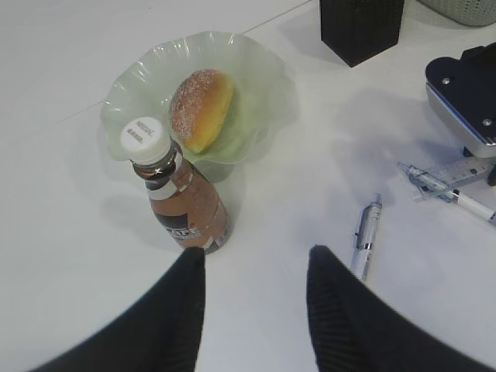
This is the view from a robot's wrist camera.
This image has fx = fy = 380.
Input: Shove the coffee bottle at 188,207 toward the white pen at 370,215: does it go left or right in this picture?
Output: Right.
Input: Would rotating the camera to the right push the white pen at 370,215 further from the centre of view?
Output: No.
